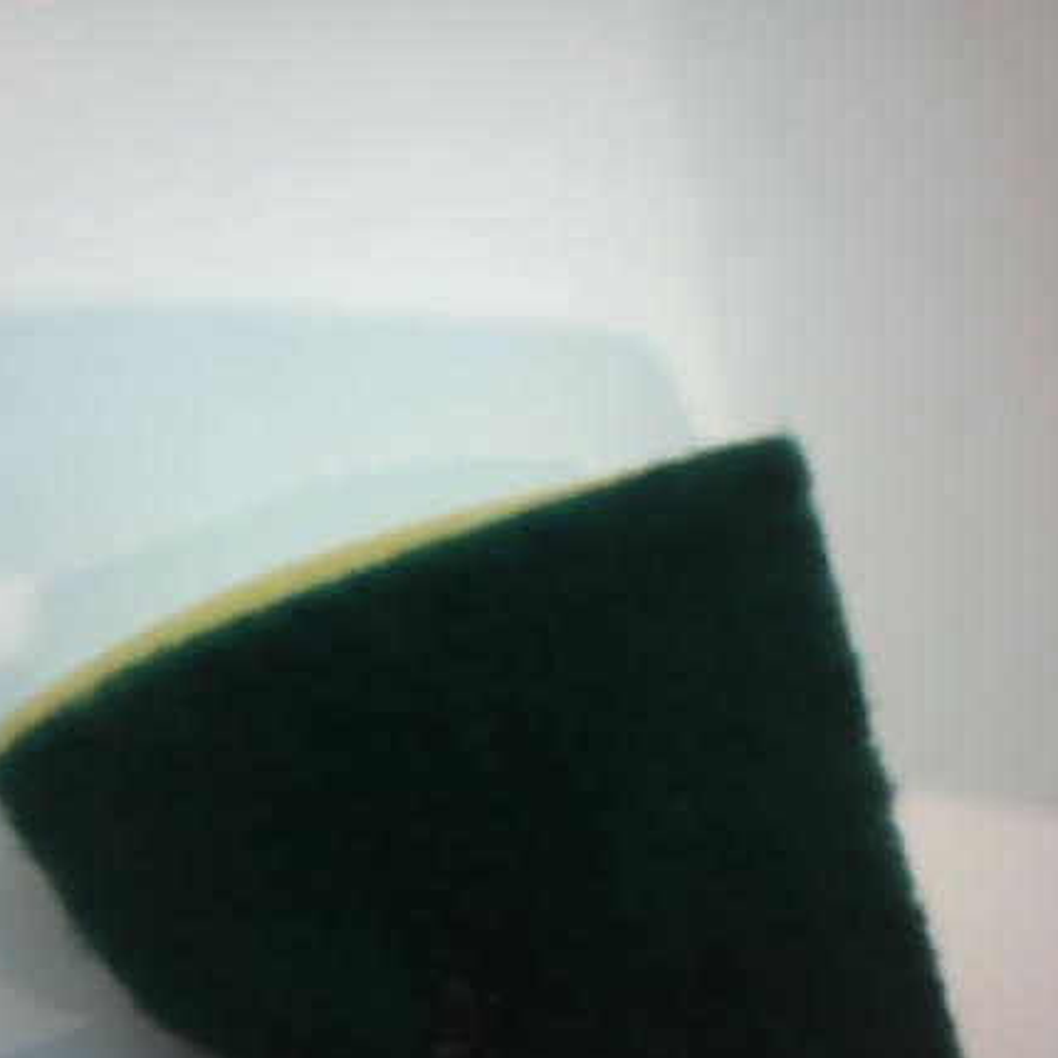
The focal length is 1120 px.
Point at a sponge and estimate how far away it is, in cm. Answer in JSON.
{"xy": [530, 755], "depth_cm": 8.2}
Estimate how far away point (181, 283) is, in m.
0.11
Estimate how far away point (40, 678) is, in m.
0.10
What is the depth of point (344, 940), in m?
0.08
